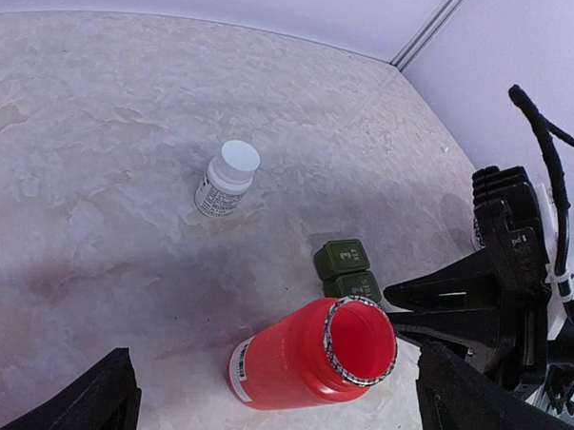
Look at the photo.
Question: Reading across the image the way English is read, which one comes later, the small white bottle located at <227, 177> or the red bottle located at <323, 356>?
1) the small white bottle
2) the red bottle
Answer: 2

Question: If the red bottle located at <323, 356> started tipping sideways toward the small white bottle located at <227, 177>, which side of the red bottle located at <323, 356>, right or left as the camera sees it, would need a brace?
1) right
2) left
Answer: 2

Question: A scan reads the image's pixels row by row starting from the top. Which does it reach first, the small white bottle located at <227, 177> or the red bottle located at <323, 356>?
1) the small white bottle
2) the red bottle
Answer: 1

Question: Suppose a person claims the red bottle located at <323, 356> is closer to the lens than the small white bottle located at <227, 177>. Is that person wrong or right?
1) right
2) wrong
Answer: 1

